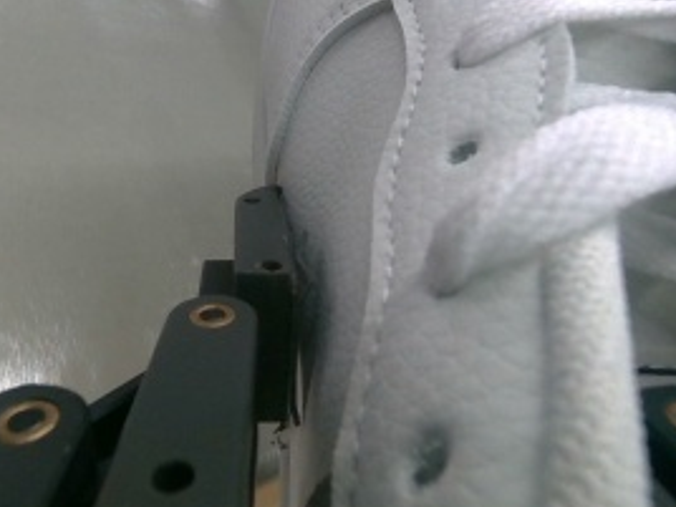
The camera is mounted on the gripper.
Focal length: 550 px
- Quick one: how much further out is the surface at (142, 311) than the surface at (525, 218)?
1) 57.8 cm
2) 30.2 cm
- 2
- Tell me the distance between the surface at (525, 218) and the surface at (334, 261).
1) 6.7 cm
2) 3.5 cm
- 2
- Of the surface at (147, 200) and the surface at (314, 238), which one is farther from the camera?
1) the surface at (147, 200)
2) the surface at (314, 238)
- 1
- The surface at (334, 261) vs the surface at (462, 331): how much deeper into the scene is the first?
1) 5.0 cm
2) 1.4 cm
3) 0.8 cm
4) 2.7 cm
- 4
